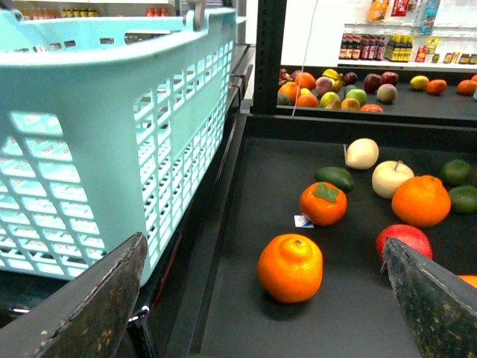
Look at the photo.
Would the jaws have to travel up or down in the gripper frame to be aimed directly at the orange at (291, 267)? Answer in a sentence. In the gripper's frame, pointing straight at the orange at (291, 267) requires the gripper to move down.
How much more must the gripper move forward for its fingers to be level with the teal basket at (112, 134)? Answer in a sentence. The approach-axis offset between the TCP and the teal basket at (112, 134) is 8 centimeters.
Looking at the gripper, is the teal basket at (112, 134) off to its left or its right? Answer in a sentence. In this image, the teal basket at (112, 134) sits on the gripper's left.
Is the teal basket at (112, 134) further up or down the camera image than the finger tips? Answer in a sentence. In the camera image, the teal basket at (112, 134) appears further up.
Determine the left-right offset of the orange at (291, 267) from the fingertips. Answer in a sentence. I need to move sideways to line up with the orange at (291, 267), and the move is 6 centimeters right.
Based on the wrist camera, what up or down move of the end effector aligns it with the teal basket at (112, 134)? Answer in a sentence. To bring the jaws onto the teal basket at (112, 134) vertically in the wrist view, the gripper should travel 1 centimeter up.
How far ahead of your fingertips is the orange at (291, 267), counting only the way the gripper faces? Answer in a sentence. Measured along the approach axis, the fingertips are short of the orange at (291, 267) by 22 centimeters.
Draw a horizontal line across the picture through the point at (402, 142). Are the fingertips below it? Yes.
